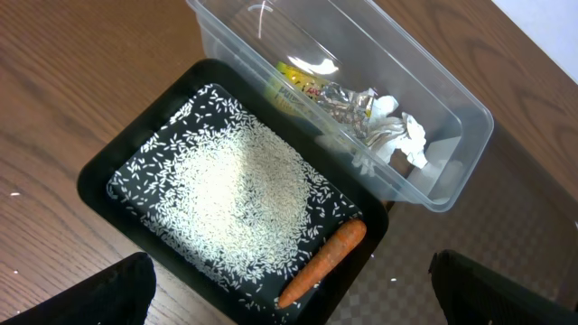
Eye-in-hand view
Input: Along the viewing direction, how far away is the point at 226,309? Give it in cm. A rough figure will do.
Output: Depth: 29 centimetres.
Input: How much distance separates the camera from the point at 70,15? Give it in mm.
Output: That's 311 millimetres.
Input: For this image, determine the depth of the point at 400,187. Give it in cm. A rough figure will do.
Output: 29 centimetres from the camera.
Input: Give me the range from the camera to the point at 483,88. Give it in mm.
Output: Close to 442 millimetres.
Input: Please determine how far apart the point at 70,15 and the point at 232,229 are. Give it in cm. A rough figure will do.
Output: Best guess: 29 centimetres.
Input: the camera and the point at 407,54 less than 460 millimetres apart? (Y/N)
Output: Y
